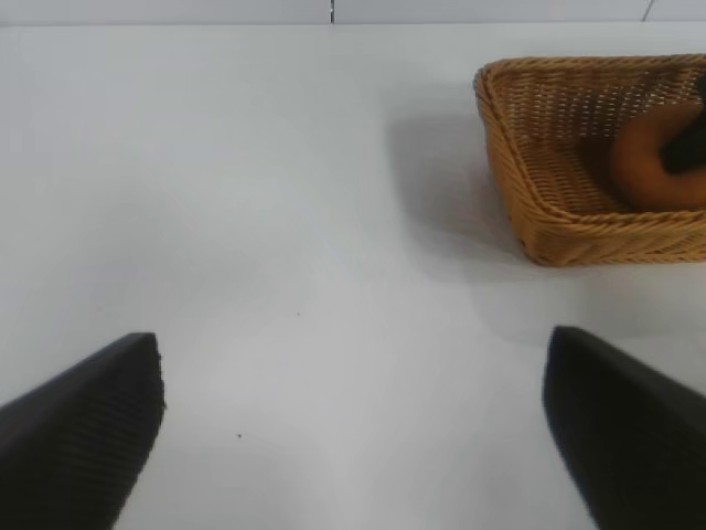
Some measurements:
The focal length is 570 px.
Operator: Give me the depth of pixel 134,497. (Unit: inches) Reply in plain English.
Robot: Measured from the camera, pixel 134,497 is 13.5 in away.
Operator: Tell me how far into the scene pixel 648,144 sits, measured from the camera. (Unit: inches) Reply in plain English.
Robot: The camera sees pixel 648,144 at a depth of 18.5 in.
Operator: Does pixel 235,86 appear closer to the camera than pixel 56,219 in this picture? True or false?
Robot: False.
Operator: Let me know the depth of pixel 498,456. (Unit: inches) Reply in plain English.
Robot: Pixel 498,456 sits 14.5 in from the camera.
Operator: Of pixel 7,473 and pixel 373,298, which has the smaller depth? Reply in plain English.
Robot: Comparing how far pixel 7,473 and pixel 373,298 are from the camera, the nearer is pixel 7,473.
